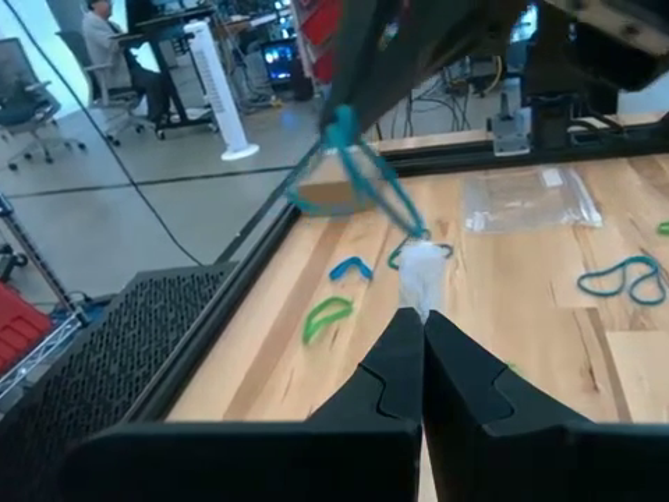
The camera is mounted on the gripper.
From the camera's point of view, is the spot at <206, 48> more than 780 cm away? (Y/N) N
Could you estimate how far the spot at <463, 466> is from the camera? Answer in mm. 67
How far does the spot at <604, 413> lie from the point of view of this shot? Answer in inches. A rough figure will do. 11
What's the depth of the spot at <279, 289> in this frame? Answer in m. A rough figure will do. 0.52
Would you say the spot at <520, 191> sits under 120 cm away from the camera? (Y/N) Y
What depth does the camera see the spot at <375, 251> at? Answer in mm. 540
